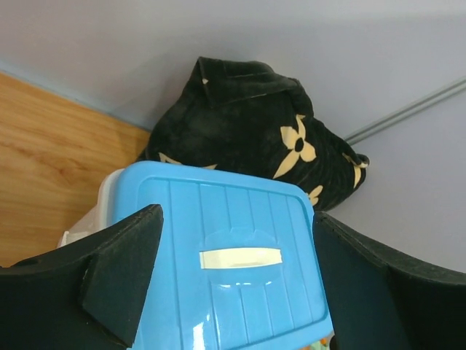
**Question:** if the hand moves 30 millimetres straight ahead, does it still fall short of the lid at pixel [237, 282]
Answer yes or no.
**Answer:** Yes

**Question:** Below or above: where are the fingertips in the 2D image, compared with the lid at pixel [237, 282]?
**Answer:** Above

